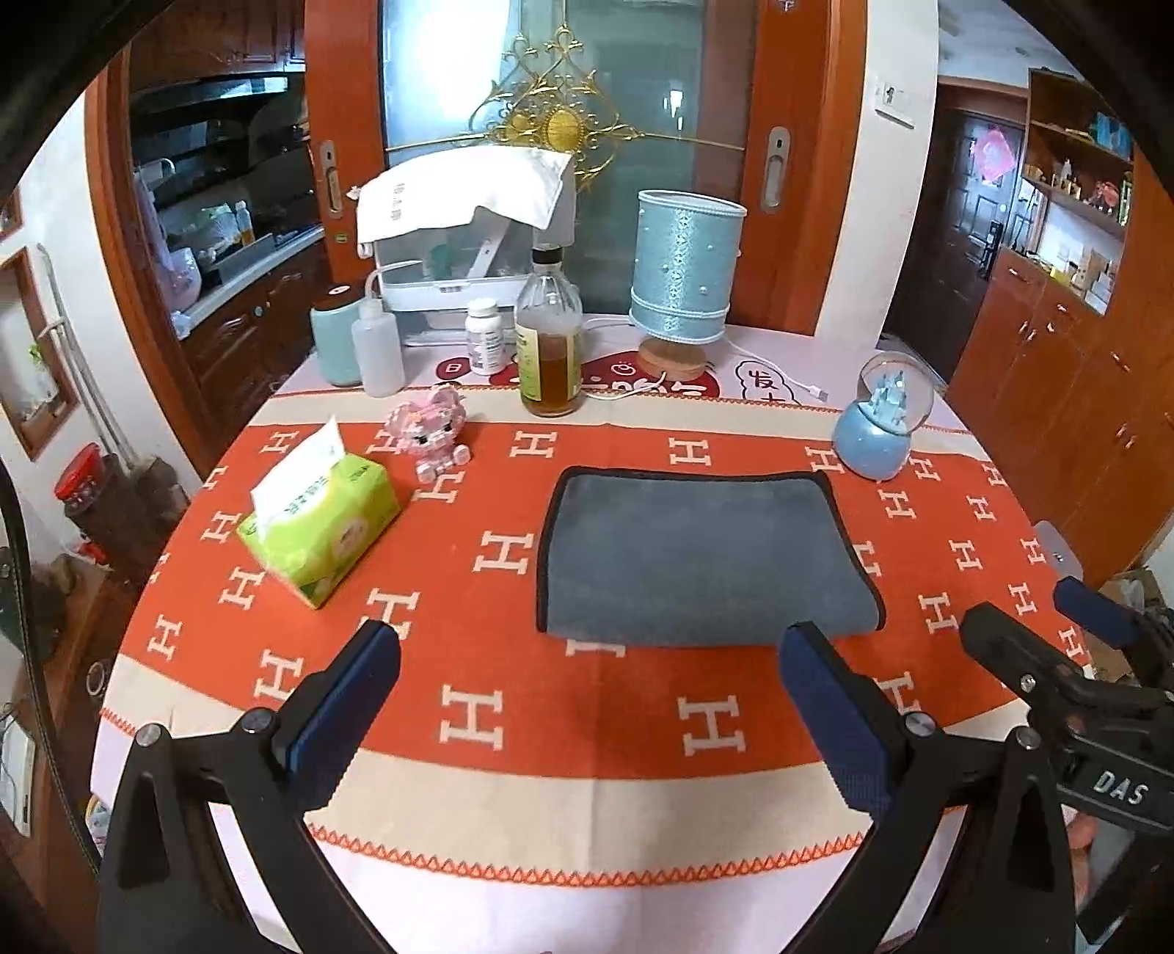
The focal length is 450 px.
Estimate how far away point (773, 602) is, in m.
0.348
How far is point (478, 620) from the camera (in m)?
0.348
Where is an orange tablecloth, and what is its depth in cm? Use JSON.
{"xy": [588, 698], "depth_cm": 30.6}
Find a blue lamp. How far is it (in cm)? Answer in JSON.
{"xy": [683, 282], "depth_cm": 49.4}
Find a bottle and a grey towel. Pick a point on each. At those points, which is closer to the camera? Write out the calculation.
Bottle: pixel (549, 344), depth ≈ 45.9 cm
Grey towel: pixel (698, 562), depth ≈ 38.0 cm
Compare the depths: 38.0 < 45.9
Closer: grey towel
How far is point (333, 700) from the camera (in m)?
0.076
